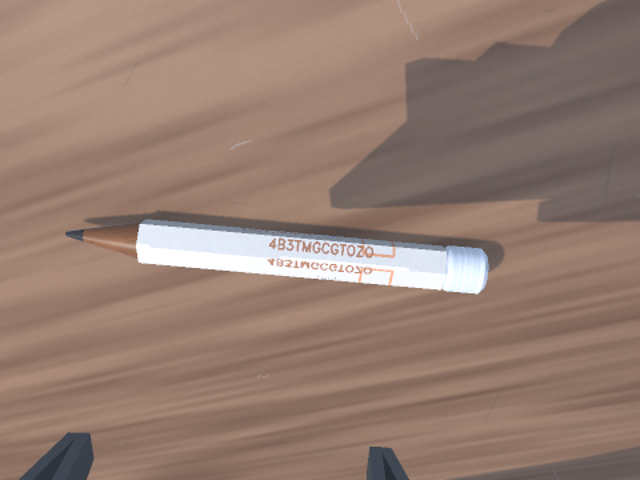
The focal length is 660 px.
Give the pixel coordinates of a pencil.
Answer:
(294, 254)

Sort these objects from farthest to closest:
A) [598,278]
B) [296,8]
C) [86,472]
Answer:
[598,278], [296,8], [86,472]

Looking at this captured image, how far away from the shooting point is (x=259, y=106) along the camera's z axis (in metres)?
0.124

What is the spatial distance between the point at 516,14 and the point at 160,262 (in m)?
0.085

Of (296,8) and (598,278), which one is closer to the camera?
(296,8)

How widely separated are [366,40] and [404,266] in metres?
0.048

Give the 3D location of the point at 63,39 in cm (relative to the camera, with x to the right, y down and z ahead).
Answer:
(-4.6, -3.6, 11.7)

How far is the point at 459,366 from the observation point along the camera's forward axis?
0.176m

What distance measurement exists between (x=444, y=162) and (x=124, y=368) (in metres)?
0.109

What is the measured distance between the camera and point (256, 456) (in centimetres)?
21.5

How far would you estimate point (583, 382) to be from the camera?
179 mm

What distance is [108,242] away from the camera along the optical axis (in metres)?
0.140

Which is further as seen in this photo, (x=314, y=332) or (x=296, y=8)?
(x=314, y=332)

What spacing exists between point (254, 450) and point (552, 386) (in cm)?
9.5

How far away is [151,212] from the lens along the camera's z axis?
144 millimetres

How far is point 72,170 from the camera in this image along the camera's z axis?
137 millimetres

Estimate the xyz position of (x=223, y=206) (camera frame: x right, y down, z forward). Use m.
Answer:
(-0.021, -0.007, 0.142)

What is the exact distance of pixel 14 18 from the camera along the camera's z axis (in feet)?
0.375
